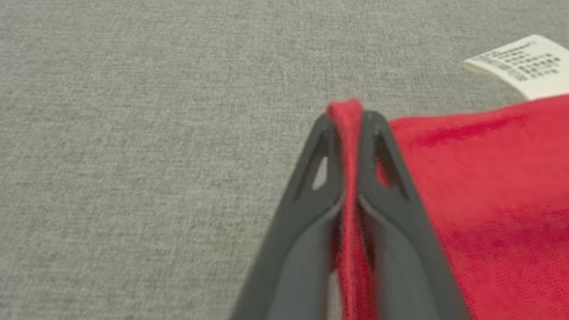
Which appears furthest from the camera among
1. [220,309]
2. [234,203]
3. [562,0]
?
[562,0]

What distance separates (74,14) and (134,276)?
14.8 centimetres

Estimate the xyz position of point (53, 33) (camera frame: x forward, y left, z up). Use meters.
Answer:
(0.224, 0.103, 0.058)

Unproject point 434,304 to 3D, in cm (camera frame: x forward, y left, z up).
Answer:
(6.7, -2.1, -2.0)

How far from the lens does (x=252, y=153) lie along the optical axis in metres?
0.172

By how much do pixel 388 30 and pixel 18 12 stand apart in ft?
0.584

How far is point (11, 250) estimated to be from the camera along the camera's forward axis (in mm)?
153

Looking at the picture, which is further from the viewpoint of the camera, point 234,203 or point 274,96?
point 274,96

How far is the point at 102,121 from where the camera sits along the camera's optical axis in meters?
0.185

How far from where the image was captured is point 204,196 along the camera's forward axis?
16.1 centimetres

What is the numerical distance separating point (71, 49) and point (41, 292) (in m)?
0.113

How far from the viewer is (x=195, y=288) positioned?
142mm

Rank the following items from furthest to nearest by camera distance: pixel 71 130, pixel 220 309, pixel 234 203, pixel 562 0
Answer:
pixel 562 0 → pixel 71 130 → pixel 234 203 → pixel 220 309

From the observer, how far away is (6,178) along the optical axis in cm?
17.0

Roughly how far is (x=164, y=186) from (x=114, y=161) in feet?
0.071

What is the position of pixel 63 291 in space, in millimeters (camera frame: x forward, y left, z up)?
(144, 60, -35)

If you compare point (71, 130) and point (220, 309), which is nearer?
point (220, 309)

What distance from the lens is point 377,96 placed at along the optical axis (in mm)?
187

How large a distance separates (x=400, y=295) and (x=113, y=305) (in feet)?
0.315

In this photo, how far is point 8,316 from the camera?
0.460 ft

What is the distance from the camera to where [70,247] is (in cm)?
15.2

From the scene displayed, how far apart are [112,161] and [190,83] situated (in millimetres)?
44

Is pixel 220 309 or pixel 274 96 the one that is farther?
pixel 274 96
